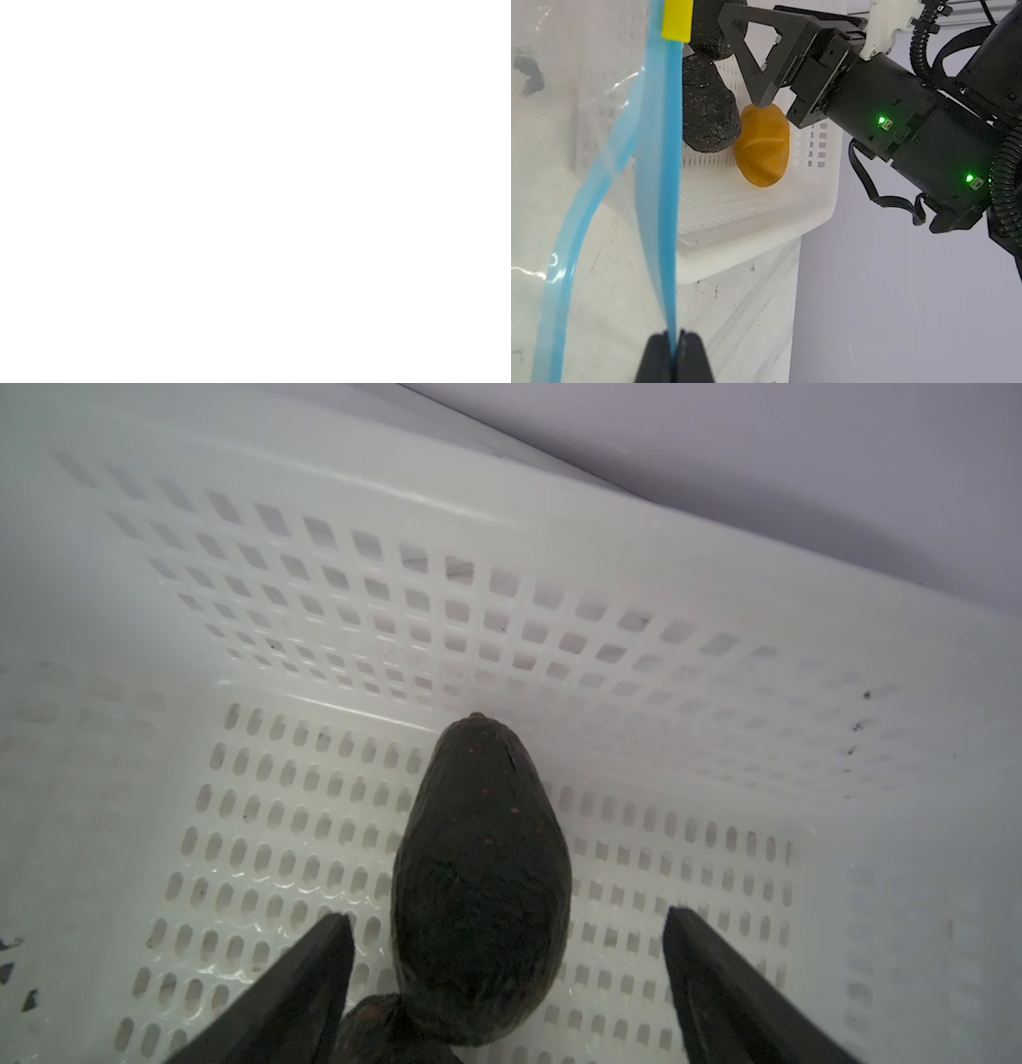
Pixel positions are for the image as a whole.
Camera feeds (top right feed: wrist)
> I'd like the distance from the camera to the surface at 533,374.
Estimated at 10.6 inches.
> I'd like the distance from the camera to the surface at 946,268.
Estimated at 29.5 inches.
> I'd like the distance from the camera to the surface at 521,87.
Estimated at 9.0 inches.
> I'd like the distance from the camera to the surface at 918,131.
Estimated at 11.5 inches.
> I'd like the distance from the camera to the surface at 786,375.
Estimated at 28.9 inches.
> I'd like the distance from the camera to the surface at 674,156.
Estimated at 4.1 inches.
